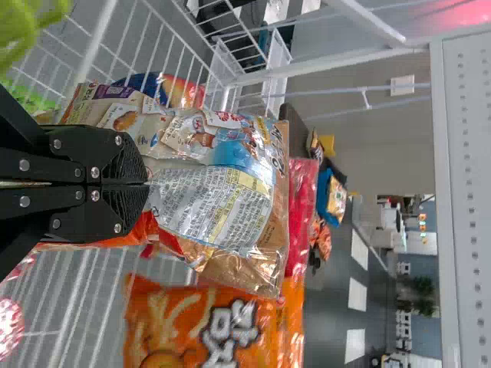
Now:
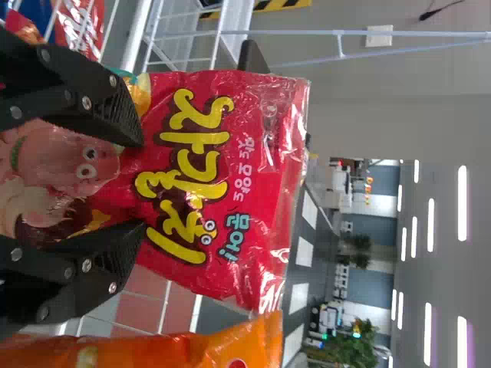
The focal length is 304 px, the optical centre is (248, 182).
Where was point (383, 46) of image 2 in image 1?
[407, 94]
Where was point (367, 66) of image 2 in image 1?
[393, 113]
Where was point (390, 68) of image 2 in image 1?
[413, 114]
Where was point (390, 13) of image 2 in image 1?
[410, 66]
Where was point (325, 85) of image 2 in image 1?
[356, 132]
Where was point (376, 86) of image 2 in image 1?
[402, 130]
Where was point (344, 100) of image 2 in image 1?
[374, 144]
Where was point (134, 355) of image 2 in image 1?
[230, 291]
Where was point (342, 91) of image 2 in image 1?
[372, 137]
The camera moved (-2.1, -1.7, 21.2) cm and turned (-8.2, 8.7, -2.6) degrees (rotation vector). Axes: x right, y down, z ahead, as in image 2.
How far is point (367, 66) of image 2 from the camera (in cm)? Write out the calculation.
Same point in image 1: (393, 113)
Lens distortion: small
With the camera's turn undone = (393, 113) rotated by (8.2, -8.7, 2.6) degrees = (348, 77)
Parallax in x = 348 - 367 = -19 px
Pixels from centre = 348 - 248 = 100 px
Depth = (focal length × move right - pixels from centre × move ahead) / parallax = (304 × (-2.1) - 100 × 21.2) / (-19) = (-638.4 - 2120) / (-19) = -2758.4 / (-19) = 145.2 cm
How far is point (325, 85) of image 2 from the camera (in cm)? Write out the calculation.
Same point in image 1: (356, 132)
Lens distortion: small
With the camera's turn undone = (356, 132) rotated by (8.2, -8.7, 2.6) degrees = (312, 93)
Parallax in x = 312 - 325 = -13 px
Pixels from centre = 312 - 248 = 64 px
Depth = (focal length × move right - pixels from centre × move ahead) / parallax = (304 × (-2.1) - 64 × 21.2) / (-13) = (-638.4 - 1356.8) / (-13) = -1995.2 / (-13) = 153.5 cm
